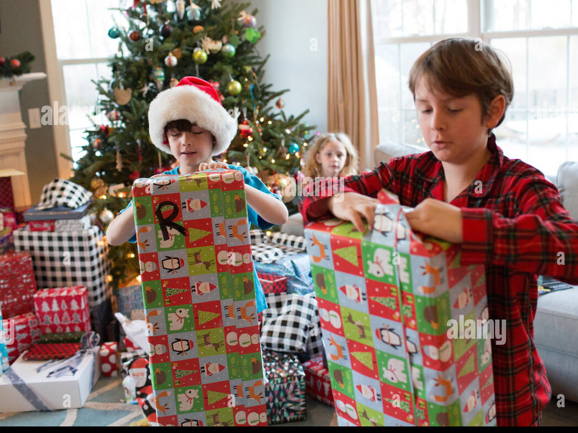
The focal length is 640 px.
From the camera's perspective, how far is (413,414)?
86 cm

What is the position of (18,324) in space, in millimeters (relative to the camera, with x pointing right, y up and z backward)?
(-1311, -526, -3177)

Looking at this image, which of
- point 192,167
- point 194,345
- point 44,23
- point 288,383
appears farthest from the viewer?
point 44,23

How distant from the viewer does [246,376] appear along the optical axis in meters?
1.26

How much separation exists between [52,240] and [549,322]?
7.92ft

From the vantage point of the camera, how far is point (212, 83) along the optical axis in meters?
3.76

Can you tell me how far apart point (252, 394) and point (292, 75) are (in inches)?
149

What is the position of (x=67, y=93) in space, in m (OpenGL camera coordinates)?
(-1.50, 0.83, -4.43)

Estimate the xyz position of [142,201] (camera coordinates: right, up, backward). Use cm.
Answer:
(-26, 3, -117)

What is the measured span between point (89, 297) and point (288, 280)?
1.10m

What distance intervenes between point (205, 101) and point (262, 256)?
1.66m

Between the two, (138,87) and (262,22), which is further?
(262,22)

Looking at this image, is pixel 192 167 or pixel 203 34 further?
pixel 203 34

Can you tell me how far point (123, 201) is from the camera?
140 inches

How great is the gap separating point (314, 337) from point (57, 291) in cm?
133

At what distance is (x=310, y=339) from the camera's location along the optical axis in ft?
9.27

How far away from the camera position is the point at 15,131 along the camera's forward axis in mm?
4049

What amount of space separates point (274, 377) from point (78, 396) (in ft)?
3.03

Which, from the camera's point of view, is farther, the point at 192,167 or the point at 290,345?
the point at 290,345

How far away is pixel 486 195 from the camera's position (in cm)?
99

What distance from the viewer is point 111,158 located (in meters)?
3.76

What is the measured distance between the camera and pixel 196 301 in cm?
122
